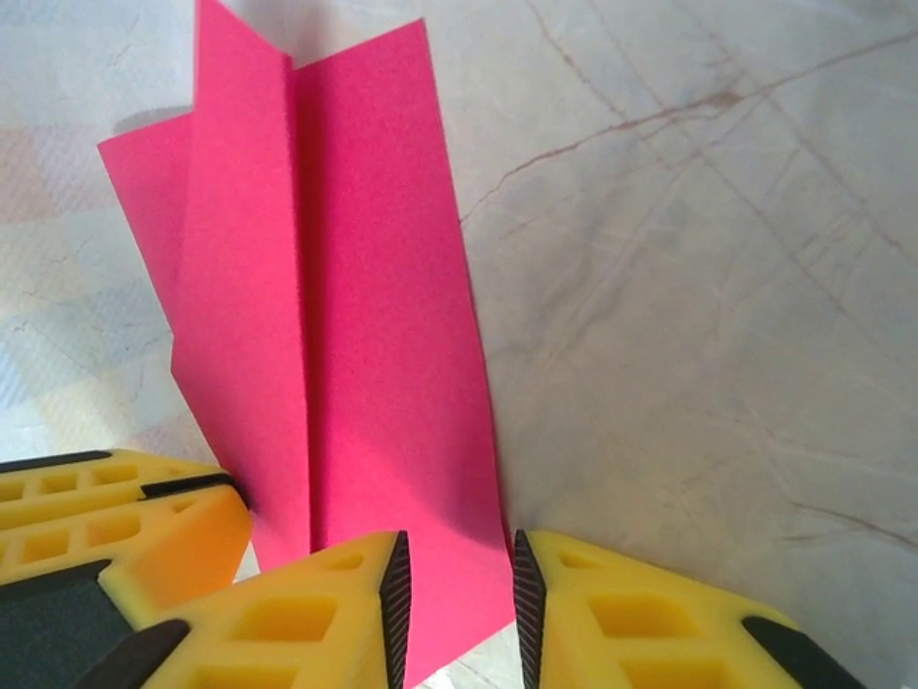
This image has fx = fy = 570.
Input: Align with the paper at column 390, row 451: left or right?
Output: left
